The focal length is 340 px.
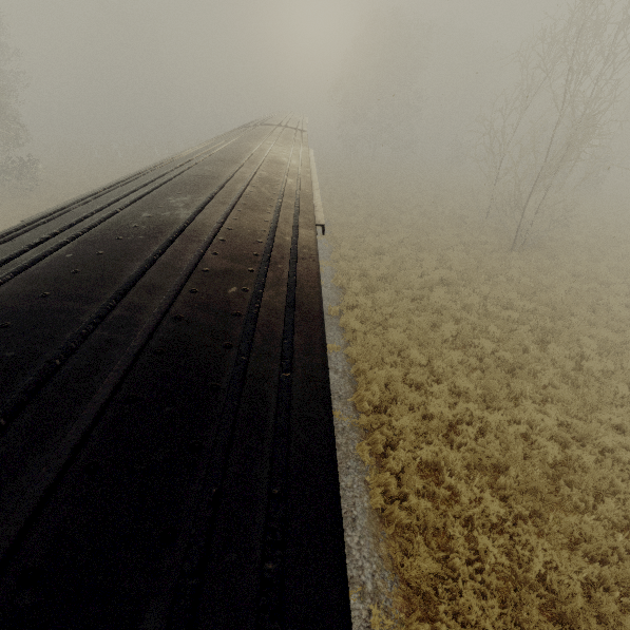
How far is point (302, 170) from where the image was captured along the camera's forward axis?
23.3 feet

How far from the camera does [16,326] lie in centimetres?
182

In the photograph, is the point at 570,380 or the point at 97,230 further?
the point at 570,380

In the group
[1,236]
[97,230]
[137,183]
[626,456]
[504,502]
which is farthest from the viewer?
[626,456]

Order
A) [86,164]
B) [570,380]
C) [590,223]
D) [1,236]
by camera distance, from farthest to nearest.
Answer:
[86,164]
[590,223]
[570,380]
[1,236]

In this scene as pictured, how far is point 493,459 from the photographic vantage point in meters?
7.21

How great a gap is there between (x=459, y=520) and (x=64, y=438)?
7.06m

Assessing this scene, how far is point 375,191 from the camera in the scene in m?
27.8

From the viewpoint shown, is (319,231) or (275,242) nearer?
(275,242)

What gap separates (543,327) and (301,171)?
9855mm

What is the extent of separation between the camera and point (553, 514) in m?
6.53

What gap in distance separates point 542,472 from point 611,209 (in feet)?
85.5

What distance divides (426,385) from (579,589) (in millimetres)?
4763

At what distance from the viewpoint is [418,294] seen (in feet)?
44.6

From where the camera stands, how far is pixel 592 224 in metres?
21.2

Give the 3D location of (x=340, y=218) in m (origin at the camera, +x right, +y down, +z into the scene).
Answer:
(1.60, -6.01, 21.36)

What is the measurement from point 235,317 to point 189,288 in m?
0.45

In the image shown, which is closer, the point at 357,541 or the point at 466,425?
the point at 357,541

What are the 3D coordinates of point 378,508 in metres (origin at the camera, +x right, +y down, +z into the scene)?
(1.21, 3.68, 6.33)
